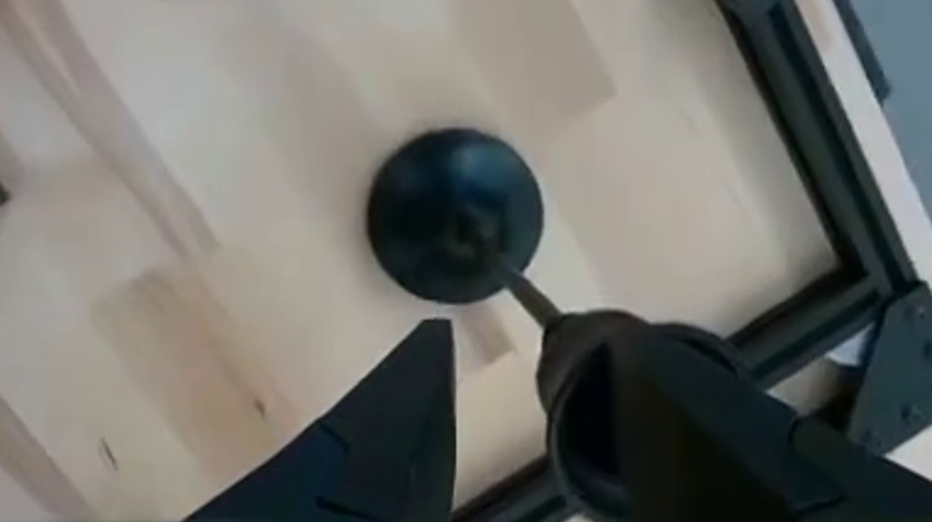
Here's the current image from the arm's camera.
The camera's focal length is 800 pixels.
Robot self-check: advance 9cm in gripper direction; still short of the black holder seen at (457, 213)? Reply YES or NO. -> YES
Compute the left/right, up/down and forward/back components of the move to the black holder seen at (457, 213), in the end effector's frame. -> Left 1.3cm; down 4.5cm; forward 19.3cm
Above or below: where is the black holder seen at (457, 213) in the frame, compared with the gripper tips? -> Above
